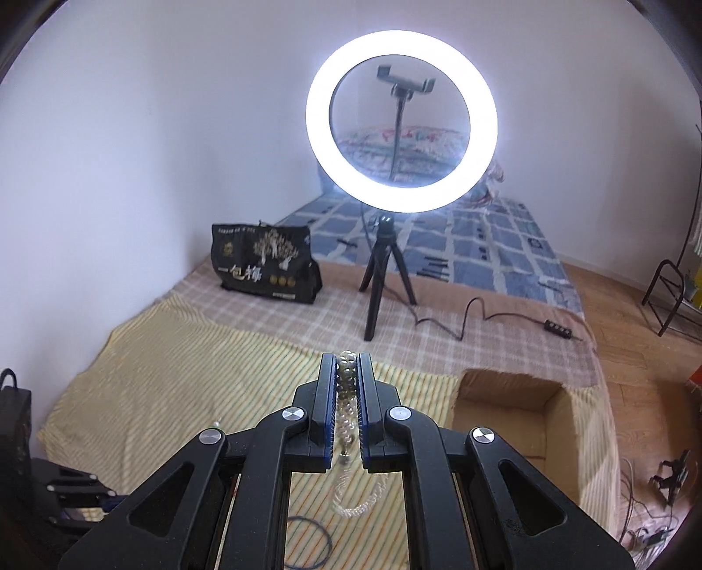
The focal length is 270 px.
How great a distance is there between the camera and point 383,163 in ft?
1.147

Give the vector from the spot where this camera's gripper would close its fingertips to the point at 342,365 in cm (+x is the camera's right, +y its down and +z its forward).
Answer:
(-0.2, -0.3, -1.2)

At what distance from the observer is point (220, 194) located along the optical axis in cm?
66.2

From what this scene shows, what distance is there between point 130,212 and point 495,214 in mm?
1293

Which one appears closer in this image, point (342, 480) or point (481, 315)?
point (342, 480)

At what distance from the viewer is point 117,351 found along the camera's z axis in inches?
15.52

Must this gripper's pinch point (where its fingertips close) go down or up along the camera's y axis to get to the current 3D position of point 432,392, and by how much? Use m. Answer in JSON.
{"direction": "down", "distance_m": 0.109}

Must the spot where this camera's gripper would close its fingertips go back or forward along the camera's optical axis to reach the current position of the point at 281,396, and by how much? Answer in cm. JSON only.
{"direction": "forward", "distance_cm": 22.9}

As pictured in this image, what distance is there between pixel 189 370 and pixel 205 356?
4.0 cm

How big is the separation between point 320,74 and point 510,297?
0.564 meters

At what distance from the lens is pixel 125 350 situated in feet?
1.309

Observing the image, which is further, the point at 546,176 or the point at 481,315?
the point at 546,176

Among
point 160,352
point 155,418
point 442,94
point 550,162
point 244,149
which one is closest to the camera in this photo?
point 442,94

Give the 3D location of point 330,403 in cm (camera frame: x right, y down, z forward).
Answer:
(-0.5, 3.7, 8.5)

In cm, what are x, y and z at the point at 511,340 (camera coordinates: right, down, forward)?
(30.5, 9.0, 42.4)

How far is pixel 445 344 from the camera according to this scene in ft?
1.411

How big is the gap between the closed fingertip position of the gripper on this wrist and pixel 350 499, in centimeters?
22.6

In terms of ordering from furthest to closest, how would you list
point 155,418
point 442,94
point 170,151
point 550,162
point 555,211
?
point 555,211, point 550,162, point 170,151, point 155,418, point 442,94

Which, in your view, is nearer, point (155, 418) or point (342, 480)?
point (342, 480)

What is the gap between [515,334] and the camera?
432 millimetres

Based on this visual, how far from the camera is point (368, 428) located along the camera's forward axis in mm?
73

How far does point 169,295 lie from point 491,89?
1683mm

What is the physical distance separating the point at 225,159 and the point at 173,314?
0.443 metres

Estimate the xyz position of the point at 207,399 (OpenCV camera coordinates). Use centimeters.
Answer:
(-20.6, 16.1, 34.4)

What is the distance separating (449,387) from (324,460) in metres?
0.347

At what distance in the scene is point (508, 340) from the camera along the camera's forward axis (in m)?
0.424

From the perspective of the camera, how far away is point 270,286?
1.720 feet
